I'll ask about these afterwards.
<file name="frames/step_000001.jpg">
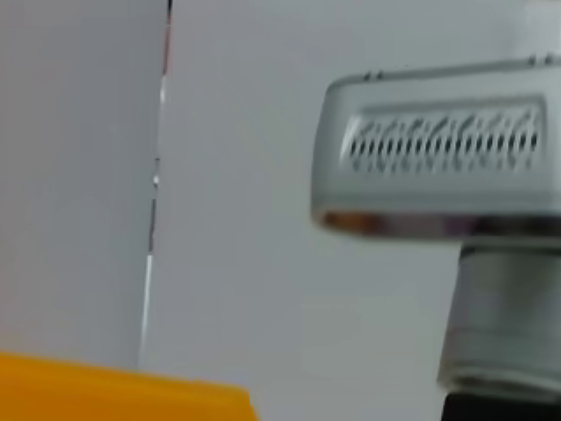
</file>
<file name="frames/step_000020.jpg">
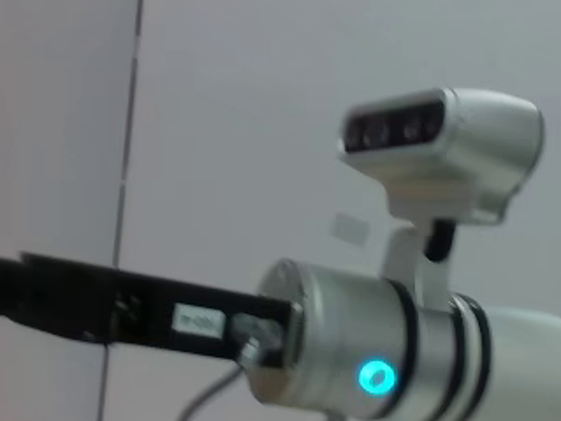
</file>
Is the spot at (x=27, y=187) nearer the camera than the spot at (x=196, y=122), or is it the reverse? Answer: The closer one is the spot at (x=27, y=187).
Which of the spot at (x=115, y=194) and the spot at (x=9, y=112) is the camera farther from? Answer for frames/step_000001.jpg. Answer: Looks like the spot at (x=115, y=194).
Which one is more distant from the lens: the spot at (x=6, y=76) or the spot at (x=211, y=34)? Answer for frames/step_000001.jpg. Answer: The spot at (x=211, y=34) is further away.
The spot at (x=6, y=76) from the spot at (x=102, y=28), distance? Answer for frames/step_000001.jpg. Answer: Just about 12.8 cm.
